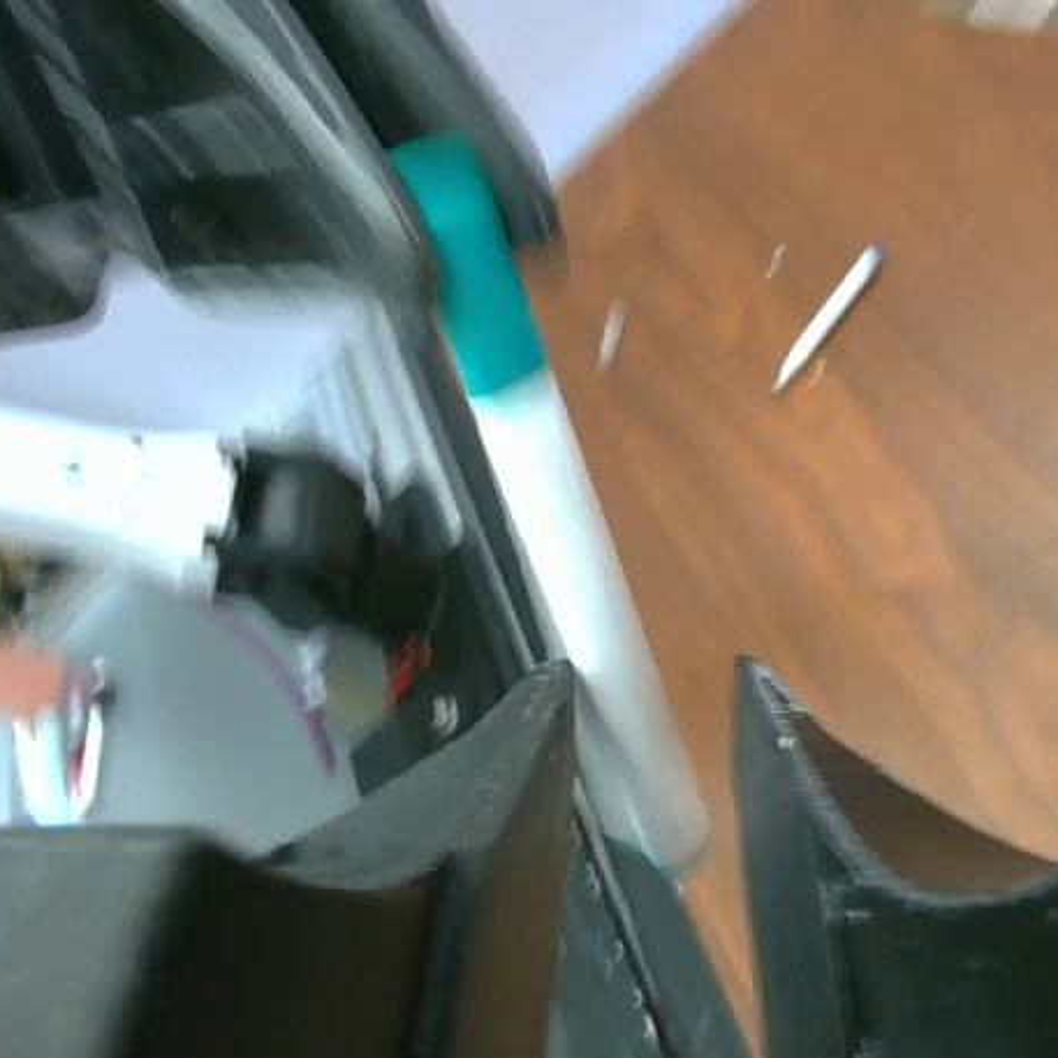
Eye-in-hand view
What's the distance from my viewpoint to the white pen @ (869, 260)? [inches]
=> 19.0
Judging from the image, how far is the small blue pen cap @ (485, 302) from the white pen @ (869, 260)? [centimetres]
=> 40.5
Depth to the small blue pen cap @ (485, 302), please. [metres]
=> 0.122
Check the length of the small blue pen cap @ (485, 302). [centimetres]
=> 3.5
